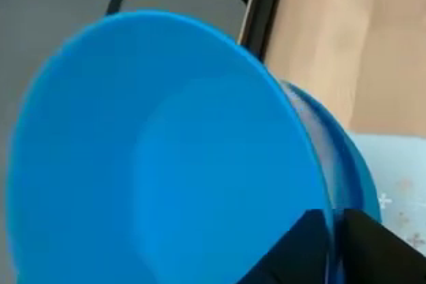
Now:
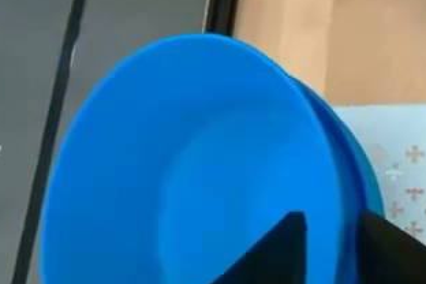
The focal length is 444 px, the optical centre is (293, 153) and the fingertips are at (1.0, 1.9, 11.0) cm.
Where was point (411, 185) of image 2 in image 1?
out of view
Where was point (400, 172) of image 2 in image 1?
[424, 205]
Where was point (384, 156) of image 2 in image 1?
[409, 187]
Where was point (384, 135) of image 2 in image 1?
[412, 167]
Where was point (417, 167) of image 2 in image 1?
out of view
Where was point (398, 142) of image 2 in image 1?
[425, 175]
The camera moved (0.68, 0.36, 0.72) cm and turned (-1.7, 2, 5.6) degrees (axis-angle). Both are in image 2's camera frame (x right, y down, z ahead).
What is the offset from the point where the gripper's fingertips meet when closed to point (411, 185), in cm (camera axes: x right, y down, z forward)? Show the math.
Same point in image 1: out of view, so can't triangulate
Depth by eye ≈ 18.8 cm
Right of the camera = (x − centre x) × depth ÷ focal length = (411 − 293) × 18.8 ÷ 444 = 5.0 cm
Down from the camera = (y − centre y) × depth ÷ focal length = (185 − 153) × 18.8 ÷ 444 = 1.4 cm
Offset = (right, down, depth) − fingertips = (5.0, 1.4, 18.8) − (1.0, 1.9, 11.0) = (4.0, -0.5, 7.8) cm
Between the fingers? no
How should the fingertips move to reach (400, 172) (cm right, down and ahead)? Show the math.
Same point in image 1: (424, 205)
Lens distortion: small
Corrected for the turn = (424, 205) rotated by (1.7, -2, -5.6) degrees = (411, 179)
Disparity in x = 411 − 400 = 11 px
Pixels from centre = 411 − 293 = 118 px
Depth = (focal length × move right − pixels from centre × move ahead) ÷ disparity = (444 × 0.68 − 118 × 0.72) ÷ 11 = (301.92 − 84.96) ÷ 11 = 216.96 ÷ 11 = 19.7 cm
Right of the camera = (x − centre x) × depth ÷ focal length = (400 − 293) × 19.7 ÷ 444 = 4.7 cm
Down from the camera = (y − centre y) × depth ÷ focal length = (172 − 153) × 19.7 ÷ 444 = 0.8 cm
Offset = (right, down, depth) − fingertips = (4.7, 0.8, 19.7) − (1.0, 1.9, 11.0) = (3.7, -1.1, 8.7) cm
Between the fingers? no
